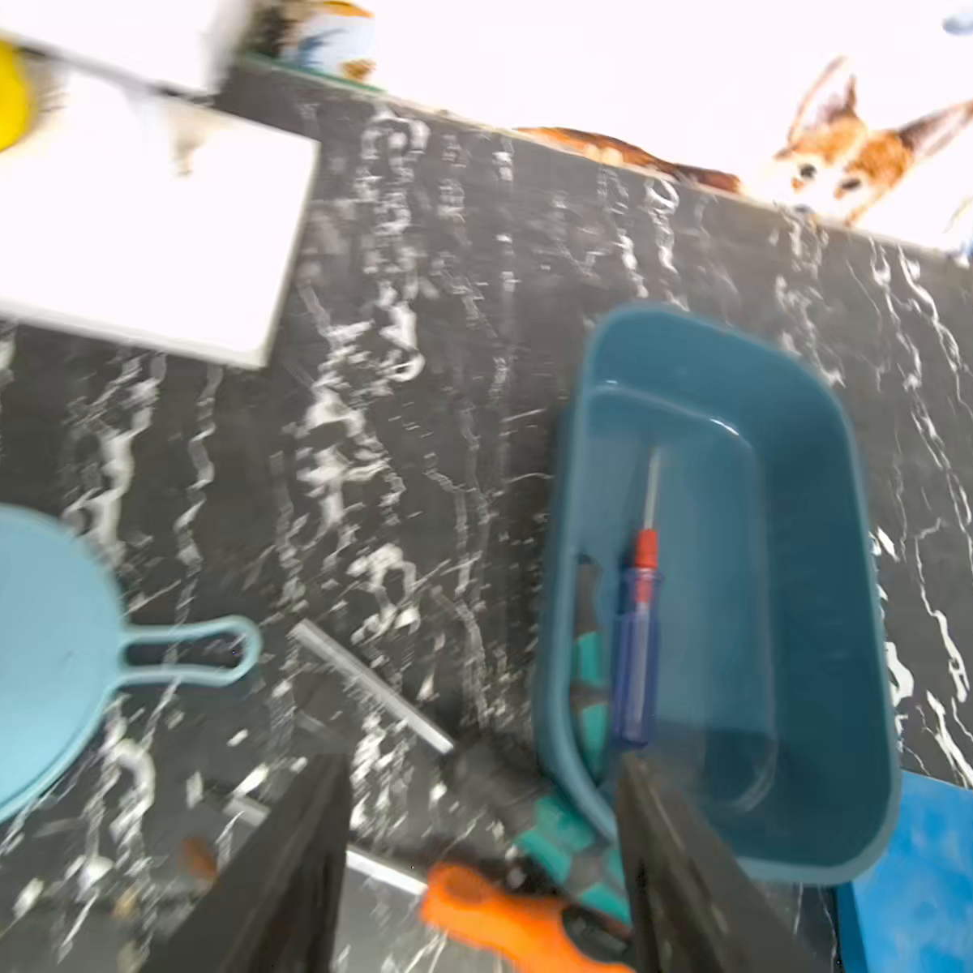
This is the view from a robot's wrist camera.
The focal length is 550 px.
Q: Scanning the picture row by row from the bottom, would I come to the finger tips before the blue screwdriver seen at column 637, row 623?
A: yes
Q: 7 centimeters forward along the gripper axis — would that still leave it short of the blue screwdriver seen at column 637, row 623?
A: yes
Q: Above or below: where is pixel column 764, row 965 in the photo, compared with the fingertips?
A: below
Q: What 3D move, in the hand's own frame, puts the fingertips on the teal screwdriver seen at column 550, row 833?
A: 2.6 centimeters right / 14.0 centimeters down / 7.8 centimeters forward
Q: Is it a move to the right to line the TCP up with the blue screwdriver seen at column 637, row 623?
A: yes
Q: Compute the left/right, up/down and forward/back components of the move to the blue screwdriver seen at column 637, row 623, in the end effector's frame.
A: 8.0 centimeters right / 10.8 centimeters down / 16.4 centimeters forward
